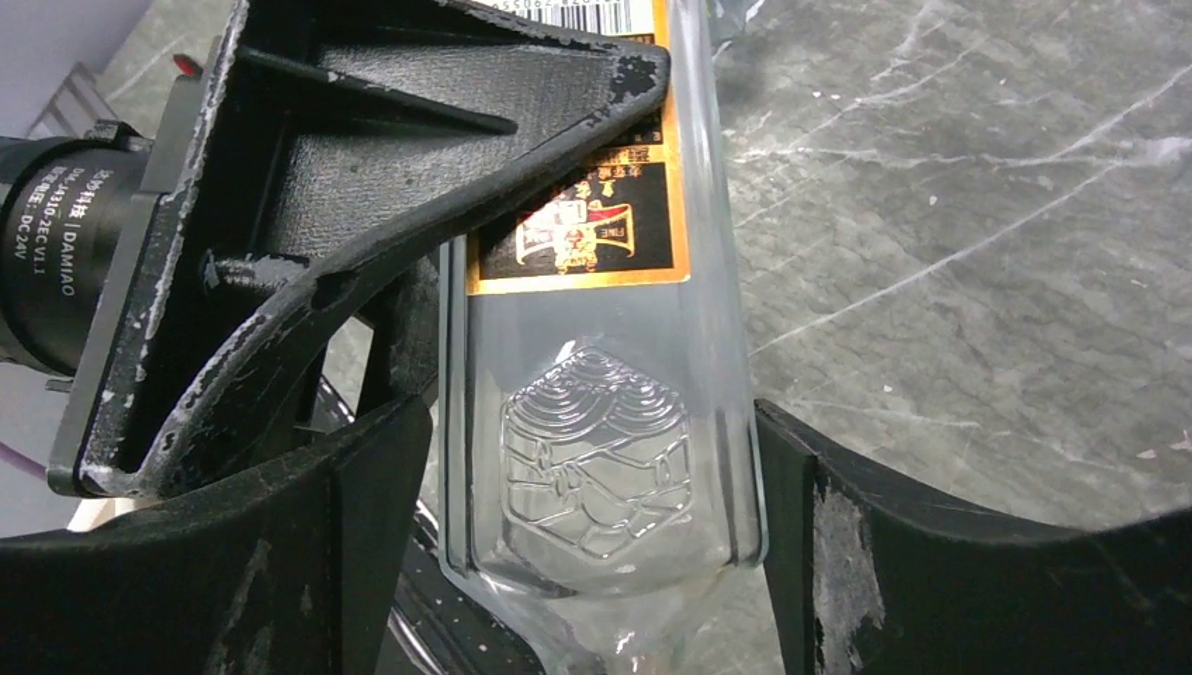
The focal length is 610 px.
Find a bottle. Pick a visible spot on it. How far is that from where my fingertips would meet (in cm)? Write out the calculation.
Where the fingertips would meet: pixel (583, 411), depth ≈ 14.9 cm
Bottle: pixel (602, 533), depth ≈ 11.6 cm
Ahead = object depth - fingertip depth = 11.6 - 14.9 = -3.3 cm
Right of the fingertips ≈ 0.5 cm
Down from the fingertips ≈ 1.9 cm
Distance = sqrt(ahead^2 + right^2 + down^2) = sqrt((-3.3)^2 + 0.5^2 + 1.9^2) = 3.8 cm
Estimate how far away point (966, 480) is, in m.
0.31
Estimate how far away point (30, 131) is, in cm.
60.8
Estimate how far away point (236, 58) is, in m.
0.10
